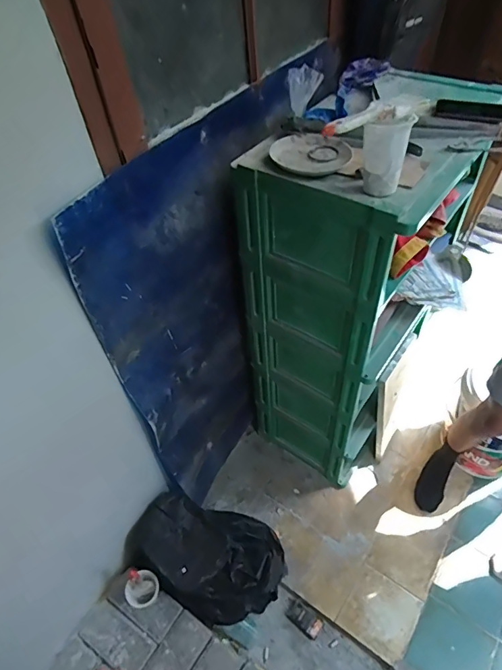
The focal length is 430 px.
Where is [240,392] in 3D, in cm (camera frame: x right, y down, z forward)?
(-3.7, 19.9, 148.2)

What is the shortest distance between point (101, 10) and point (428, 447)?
1614 mm

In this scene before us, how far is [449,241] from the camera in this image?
1335mm

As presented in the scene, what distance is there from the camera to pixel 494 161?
1.92 meters

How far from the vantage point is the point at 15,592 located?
3.488 ft

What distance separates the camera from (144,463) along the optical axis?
3.814ft

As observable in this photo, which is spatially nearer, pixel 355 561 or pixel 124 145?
pixel 124 145

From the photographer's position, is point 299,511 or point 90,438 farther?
point 299,511

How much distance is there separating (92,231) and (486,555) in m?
1.54

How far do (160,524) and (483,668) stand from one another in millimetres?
1010

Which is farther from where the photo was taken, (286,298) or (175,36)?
(286,298)

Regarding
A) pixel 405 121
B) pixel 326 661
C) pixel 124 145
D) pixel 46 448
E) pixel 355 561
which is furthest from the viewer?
pixel 355 561

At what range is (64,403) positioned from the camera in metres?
0.93

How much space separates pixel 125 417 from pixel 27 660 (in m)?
0.75

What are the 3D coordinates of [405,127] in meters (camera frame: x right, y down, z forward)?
(0.252, -0.339, 0.698)

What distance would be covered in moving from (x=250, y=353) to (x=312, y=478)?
59.9cm

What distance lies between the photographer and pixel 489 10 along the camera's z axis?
1.88 meters

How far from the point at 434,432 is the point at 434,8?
140.0cm

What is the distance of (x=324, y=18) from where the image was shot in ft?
3.88

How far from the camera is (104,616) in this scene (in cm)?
130.7

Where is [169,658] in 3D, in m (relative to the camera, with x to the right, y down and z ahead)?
(-0.237, 0.937, 1.236)

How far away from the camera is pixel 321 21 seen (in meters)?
1.17

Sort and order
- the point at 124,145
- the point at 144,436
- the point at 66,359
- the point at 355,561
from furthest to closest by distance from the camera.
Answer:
1. the point at 355,561
2. the point at 144,436
3. the point at 66,359
4. the point at 124,145
